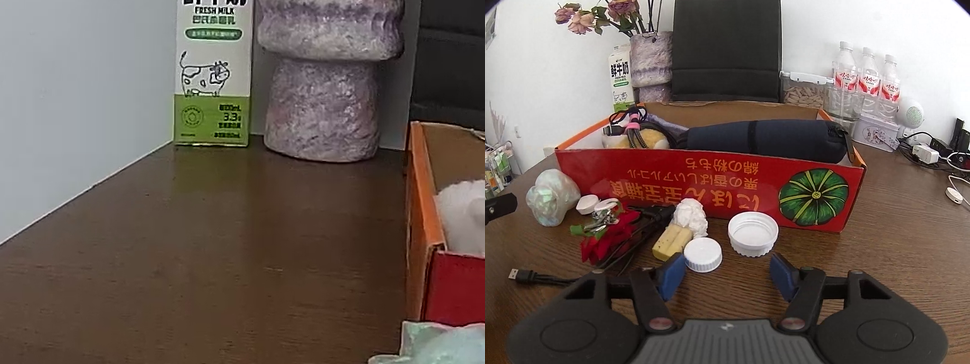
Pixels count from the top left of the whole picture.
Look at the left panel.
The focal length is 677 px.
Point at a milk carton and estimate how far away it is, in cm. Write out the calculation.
Position in the image: (215, 28)
Endpoints: (177, 24), (253, 27)
Apparent span = sqrt((253 - 177)^2 + (27 - 24)^2) = 76 px
Physical span ≈ 7.1 cm
Distance from the camera = focal length * physical span / apparent span = 677 * 7.1 / 76 = 63.2 cm
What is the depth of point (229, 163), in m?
0.590
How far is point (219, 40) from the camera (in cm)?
60.4
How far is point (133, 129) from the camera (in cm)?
76.1
